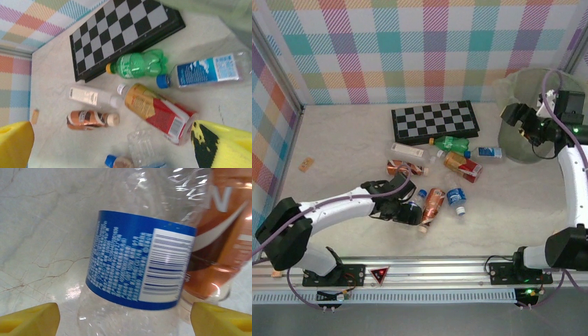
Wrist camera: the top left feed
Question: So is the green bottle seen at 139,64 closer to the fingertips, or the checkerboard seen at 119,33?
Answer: The green bottle.

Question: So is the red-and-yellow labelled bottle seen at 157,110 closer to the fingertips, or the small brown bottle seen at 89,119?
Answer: The red-and-yellow labelled bottle.

